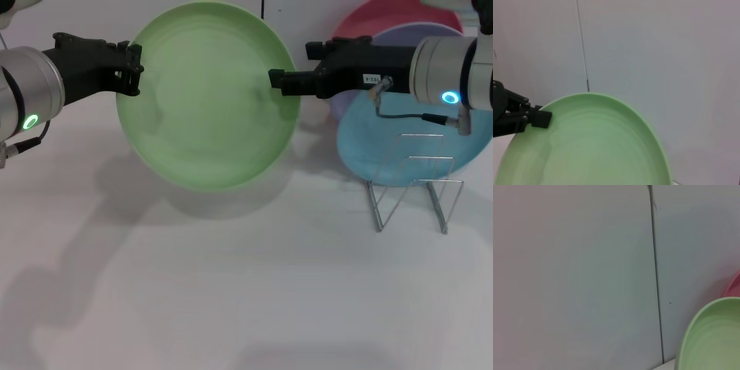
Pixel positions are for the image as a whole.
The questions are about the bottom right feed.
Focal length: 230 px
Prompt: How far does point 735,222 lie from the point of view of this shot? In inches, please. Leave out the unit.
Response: 18.1

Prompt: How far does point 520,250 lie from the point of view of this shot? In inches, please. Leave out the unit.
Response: 12.4

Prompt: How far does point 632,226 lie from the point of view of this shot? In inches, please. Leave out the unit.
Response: 14.7

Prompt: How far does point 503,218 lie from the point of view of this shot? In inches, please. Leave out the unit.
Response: 11.6

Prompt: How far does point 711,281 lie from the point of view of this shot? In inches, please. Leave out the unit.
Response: 19.1

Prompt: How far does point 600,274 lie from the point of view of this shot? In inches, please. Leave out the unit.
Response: 14.8

